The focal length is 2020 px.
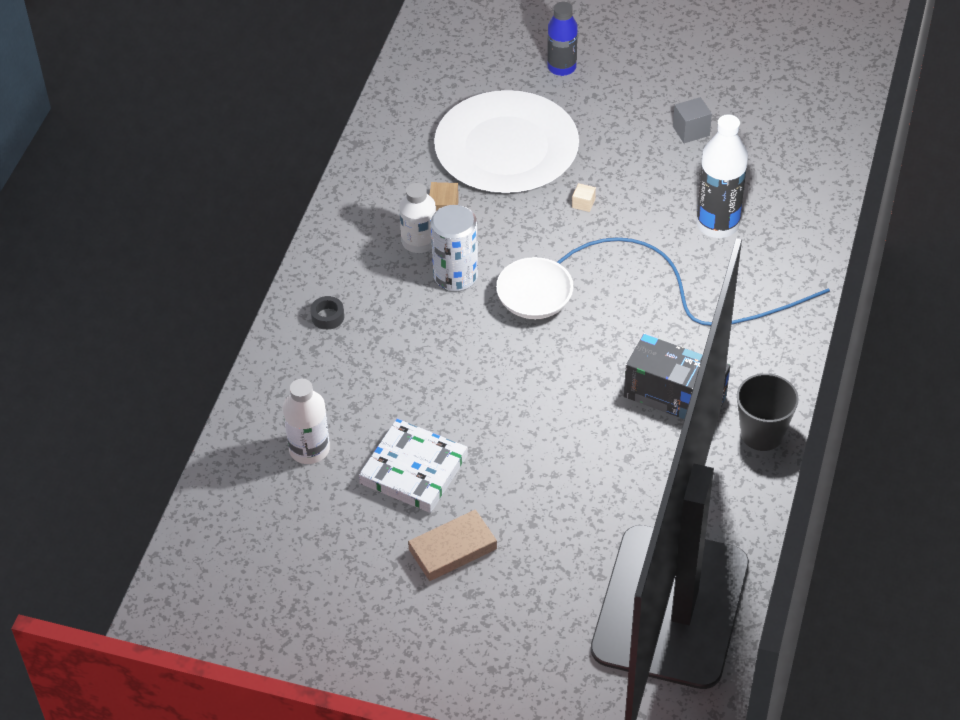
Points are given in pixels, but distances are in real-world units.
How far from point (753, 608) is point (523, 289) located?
2.038 feet

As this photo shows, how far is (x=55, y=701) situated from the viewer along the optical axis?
243.4 cm

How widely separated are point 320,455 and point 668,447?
0.478m

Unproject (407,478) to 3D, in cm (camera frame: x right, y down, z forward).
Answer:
(-9.8, 16.0, 272.3)

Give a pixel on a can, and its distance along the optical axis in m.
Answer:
(454, 247), 2.884 m

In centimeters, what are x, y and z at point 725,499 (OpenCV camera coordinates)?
(33.1, 18.8, 271.9)

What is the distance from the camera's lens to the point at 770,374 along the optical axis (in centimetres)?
274.9

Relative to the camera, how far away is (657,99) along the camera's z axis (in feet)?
10.539

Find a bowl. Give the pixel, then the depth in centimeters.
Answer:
(534, 288), 295.8 centimeters

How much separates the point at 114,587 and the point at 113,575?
0.089 ft

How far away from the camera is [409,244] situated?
300.3 cm

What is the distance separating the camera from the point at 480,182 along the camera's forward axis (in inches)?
121.44

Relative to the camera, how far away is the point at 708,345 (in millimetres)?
2338

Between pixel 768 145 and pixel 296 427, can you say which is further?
pixel 768 145

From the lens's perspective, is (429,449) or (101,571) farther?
(101,571)

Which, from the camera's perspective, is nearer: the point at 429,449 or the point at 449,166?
the point at 429,449

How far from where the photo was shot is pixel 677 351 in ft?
9.148

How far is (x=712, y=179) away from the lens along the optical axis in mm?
2933

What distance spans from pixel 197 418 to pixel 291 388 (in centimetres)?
135.4
